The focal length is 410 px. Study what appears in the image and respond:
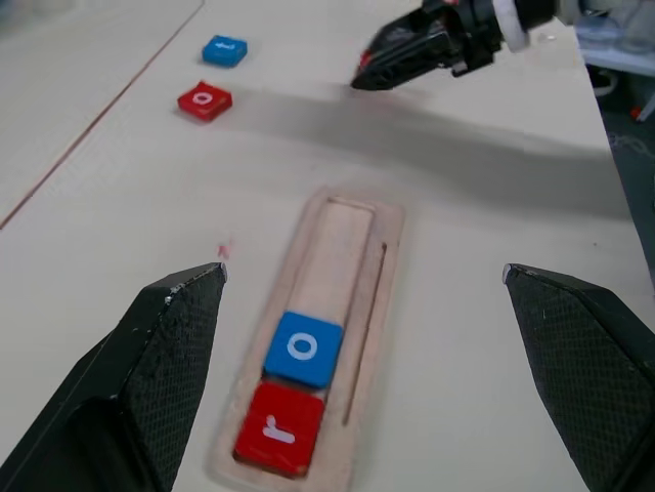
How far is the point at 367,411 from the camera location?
18.5cm

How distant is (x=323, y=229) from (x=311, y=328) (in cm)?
6.9

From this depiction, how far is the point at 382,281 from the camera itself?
22.3 cm

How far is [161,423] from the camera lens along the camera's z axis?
0.219 feet

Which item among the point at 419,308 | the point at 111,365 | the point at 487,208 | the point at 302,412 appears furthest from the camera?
the point at 487,208

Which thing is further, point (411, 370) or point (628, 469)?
point (411, 370)

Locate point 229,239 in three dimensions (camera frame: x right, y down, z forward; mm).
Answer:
(-56, -4, 235)

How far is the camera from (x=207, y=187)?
258 mm

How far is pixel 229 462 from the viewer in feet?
0.550

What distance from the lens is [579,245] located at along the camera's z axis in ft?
0.832

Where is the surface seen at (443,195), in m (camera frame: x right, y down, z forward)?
(0.077, -0.034, 0.269)

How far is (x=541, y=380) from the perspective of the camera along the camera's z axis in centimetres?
8.7

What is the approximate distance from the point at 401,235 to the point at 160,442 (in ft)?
0.651

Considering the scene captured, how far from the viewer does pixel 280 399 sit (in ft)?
0.580

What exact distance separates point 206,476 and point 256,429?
2.7cm

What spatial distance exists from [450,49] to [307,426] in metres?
0.248

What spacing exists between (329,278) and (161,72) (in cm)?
23.3

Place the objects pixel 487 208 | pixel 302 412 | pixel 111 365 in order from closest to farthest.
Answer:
1. pixel 111 365
2. pixel 302 412
3. pixel 487 208

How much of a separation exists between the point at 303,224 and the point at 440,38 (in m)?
0.154

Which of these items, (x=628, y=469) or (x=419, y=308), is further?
(x=419, y=308)

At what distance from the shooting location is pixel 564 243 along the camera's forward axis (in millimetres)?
253

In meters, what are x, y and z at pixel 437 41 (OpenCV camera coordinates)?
(0.073, -0.136, 0.267)

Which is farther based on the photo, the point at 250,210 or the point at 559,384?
the point at 250,210
